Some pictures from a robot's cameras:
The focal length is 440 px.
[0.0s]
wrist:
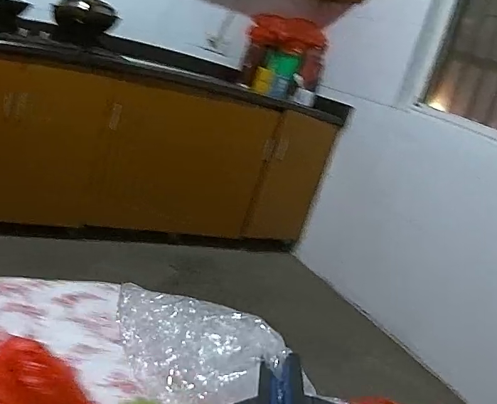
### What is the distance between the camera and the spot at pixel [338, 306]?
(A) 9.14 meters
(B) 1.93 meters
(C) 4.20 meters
(B) 1.93 meters

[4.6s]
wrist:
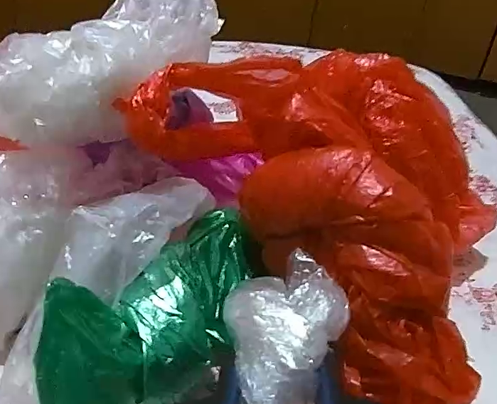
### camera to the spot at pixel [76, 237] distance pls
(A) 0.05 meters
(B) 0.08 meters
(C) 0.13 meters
(C) 0.13 meters

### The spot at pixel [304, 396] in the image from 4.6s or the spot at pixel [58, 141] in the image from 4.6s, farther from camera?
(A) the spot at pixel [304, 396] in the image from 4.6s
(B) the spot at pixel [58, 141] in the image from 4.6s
(B) the spot at pixel [58, 141] in the image from 4.6s

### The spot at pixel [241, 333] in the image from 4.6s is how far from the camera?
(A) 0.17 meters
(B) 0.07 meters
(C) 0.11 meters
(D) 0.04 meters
(C) 0.11 meters

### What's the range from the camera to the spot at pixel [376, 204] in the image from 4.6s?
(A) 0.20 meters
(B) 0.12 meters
(B) 0.12 meters

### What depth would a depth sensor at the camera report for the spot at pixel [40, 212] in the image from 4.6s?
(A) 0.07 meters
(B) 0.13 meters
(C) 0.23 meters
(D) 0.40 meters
(B) 0.13 meters

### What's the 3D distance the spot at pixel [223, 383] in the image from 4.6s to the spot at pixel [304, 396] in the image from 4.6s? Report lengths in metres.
0.02 meters

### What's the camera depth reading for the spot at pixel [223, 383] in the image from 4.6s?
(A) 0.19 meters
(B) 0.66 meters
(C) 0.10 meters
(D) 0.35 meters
(C) 0.10 meters

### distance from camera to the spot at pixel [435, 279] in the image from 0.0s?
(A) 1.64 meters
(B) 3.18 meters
(A) 1.64 meters

